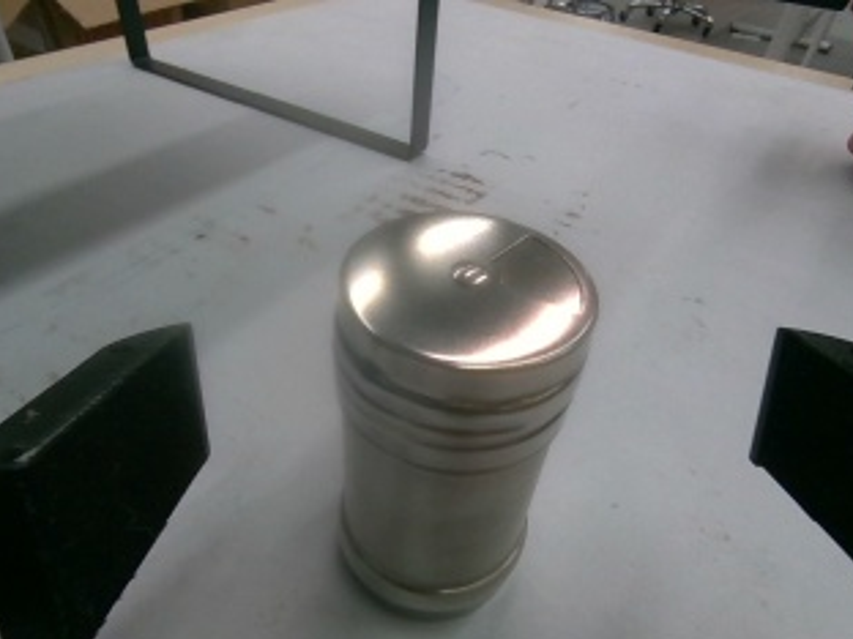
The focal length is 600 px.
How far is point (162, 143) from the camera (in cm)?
29.1
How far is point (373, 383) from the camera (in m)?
0.087
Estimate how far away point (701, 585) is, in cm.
14.0
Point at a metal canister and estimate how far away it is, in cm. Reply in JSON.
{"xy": [468, 304], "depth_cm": 8.8}
